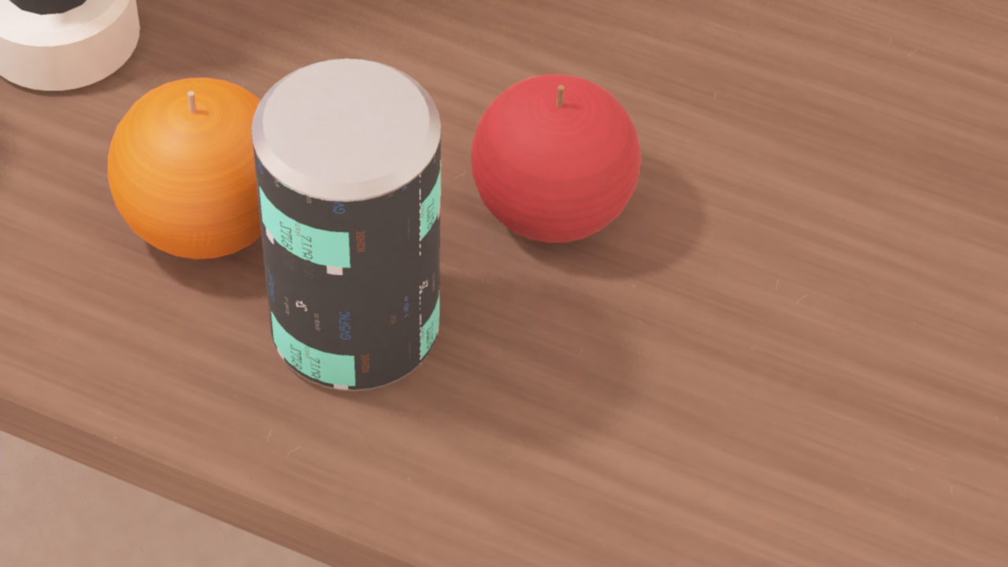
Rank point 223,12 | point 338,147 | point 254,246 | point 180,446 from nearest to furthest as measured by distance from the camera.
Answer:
point 338,147
point 180,446
point 254,246
point 223,12

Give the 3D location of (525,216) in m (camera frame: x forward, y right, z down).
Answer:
(0.829, 0.008, -0.026)

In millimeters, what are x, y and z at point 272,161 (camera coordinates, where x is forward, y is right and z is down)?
(728, -80, -42)

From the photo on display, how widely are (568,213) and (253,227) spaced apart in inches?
4.84

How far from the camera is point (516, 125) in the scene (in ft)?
2.703

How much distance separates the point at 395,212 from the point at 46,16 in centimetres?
23.2

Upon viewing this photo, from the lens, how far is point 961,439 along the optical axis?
31.92 inches

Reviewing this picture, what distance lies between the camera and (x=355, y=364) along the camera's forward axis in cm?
79.7

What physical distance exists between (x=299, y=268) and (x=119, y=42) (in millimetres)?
195

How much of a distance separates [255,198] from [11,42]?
0.144 metres

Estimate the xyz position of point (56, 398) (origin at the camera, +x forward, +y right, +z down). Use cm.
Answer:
(81.0, -17.1, 4.4)

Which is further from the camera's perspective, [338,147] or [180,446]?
[180,446]

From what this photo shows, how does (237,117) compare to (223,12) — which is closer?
(237,117)

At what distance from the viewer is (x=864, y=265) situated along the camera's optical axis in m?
0.862

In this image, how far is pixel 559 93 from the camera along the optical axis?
81.8 cm

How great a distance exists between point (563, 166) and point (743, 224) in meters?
0.096

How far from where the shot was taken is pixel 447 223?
2.850 ft

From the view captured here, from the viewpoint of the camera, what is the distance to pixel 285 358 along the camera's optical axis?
81.6cm

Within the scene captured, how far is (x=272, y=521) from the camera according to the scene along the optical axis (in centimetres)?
79.4

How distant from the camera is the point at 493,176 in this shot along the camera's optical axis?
82.9 cm

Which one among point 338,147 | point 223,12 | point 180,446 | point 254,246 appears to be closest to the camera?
point 338,147

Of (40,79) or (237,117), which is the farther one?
(40,79)

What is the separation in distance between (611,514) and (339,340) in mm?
120
